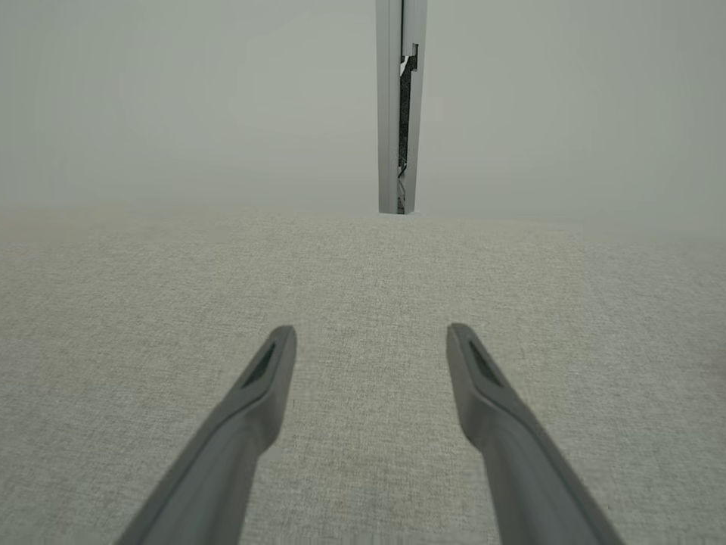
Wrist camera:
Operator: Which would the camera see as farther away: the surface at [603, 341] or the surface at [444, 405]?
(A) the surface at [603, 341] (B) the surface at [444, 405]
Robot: (A)
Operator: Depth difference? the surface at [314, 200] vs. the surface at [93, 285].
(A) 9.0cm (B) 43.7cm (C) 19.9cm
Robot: (B)
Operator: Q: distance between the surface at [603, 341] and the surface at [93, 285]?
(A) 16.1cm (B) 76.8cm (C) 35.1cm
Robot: (C)
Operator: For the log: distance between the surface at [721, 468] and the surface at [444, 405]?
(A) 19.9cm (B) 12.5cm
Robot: (B)
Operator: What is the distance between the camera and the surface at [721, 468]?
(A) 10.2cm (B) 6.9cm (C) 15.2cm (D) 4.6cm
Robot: (C)
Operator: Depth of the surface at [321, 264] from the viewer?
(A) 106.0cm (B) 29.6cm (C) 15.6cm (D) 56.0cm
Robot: (B)
